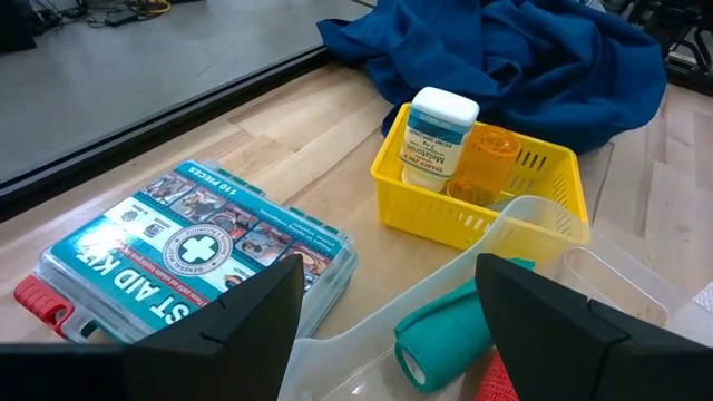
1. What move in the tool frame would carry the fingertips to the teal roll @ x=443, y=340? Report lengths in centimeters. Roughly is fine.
The TCP reaches the teal roll @ x=443, y=340 after a tool-frame translation of 4 cm to the right, 8 cm down and 6 cm forward.
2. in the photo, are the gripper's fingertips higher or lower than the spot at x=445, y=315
In the photo, the gripper's fingertips appear higher than the spot at x=445, y=315.
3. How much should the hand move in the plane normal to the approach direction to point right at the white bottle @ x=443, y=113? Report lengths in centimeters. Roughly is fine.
The sideways and vertical offset from the gripper's axis to the white bottle @ x=443, y=113 is 5 cm to the right and 3 cm up.
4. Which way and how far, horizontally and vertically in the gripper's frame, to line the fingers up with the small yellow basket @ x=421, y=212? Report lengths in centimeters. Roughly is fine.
The gripper should go 3 cm to the right and 4 cm down.
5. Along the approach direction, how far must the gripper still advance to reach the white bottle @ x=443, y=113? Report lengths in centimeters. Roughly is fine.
It's 17 cm.
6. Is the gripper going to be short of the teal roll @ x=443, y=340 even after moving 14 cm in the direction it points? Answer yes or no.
No.
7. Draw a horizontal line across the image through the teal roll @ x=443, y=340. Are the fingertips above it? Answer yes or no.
Yes.
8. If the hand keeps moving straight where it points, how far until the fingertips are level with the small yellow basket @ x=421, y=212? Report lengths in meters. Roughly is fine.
Roughly 0.15 m.
